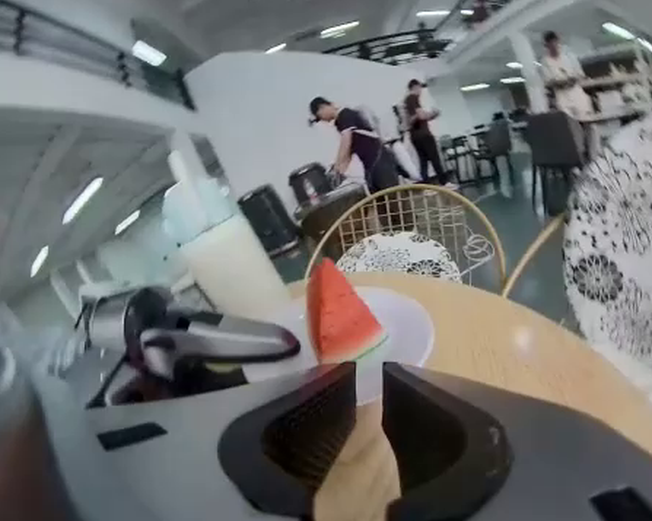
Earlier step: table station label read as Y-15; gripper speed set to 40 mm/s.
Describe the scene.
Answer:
A gripper reaches over a round wooden table holding a slice of watermelon on a white plate, with a pale bottle and another gripper-like device to the left. Chairs with black-and-white patterned cushions stand around the table. Several people are standing in the large indoor space behind, which has a railed upper level and ceiling lights.
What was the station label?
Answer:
The station label was Y-15.
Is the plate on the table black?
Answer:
No, it's white.
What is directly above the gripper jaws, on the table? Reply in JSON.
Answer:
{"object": "watermelon slice"}
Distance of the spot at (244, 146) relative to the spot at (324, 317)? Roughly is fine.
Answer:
Around 4.01 metres.
